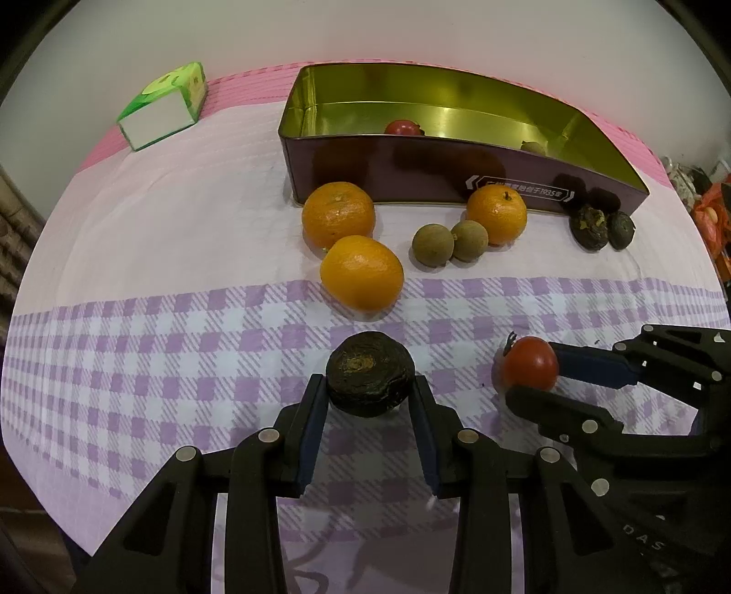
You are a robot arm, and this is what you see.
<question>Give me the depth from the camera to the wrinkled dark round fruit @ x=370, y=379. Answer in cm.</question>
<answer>10.8 centimetres</answer>
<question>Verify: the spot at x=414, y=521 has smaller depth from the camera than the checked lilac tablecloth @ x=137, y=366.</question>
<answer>Yes</answer>
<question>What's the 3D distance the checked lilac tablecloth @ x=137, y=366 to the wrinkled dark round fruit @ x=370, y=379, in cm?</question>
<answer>14.5 centimetres</answer>
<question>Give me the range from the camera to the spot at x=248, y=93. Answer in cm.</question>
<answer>26.5 centimetres</answer>
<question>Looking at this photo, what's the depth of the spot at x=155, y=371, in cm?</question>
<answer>12.9 centimetres</answer>
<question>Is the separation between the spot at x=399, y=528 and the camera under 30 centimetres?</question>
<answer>Yes</answer>
